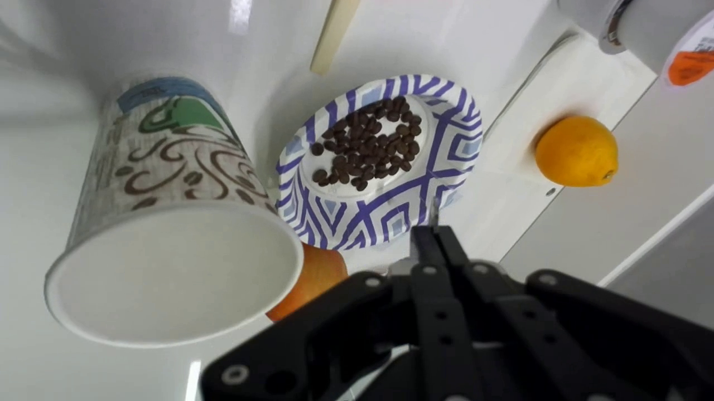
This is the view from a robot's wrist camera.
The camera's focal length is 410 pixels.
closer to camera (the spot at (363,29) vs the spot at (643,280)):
the spot at (363,29)
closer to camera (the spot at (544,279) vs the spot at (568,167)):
the spot at (544,279)
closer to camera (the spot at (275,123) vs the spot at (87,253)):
the spot at (87,253)
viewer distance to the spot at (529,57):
299 mm
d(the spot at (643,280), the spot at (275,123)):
390 mm
